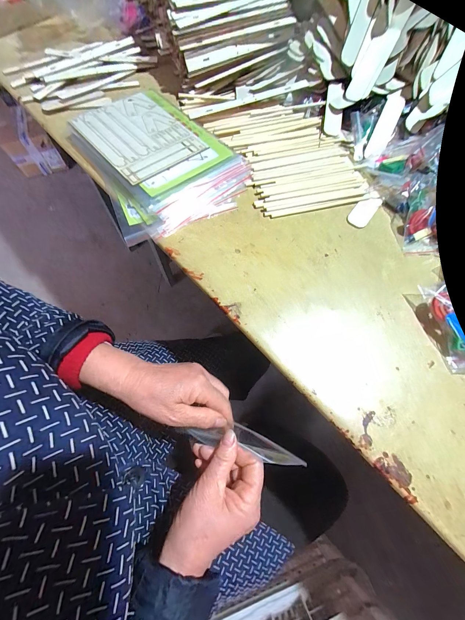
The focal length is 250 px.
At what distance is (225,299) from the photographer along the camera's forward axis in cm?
28.9

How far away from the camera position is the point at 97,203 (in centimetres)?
113.3

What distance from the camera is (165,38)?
1.448 ft

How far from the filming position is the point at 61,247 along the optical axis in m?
1.162

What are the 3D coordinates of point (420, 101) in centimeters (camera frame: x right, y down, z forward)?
(29.0, -32.1, 38.3)

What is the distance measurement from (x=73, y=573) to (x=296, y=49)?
0.651 meters

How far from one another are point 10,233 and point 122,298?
0.682m

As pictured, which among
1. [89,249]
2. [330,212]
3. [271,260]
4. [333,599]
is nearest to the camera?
[271,260]

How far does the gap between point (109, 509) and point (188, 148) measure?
16.21 inches

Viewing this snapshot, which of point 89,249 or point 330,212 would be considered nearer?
point 330,212

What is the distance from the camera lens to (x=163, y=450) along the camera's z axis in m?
0.333

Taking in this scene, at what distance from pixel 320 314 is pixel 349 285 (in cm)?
5.8

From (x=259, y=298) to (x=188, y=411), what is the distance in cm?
14.9

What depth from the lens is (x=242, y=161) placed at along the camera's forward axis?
0.366 m

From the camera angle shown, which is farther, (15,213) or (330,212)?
(15,213)

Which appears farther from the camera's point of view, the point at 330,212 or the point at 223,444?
the point at 330,212

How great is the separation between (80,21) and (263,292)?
79.0 cm

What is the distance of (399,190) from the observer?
0.348 m

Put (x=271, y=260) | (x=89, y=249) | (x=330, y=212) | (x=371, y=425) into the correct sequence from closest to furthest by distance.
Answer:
1. (x=371, y=425)
2. (x=271, y=260)
3. (x=330, y=212)
4. (x=89, y=249)

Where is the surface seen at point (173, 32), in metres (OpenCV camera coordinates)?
(-0.094, -0.445, 0.398)

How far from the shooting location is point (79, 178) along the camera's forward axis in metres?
1.184

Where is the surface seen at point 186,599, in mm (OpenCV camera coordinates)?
(-37, 232, 199)

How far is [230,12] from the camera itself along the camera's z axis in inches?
16.21
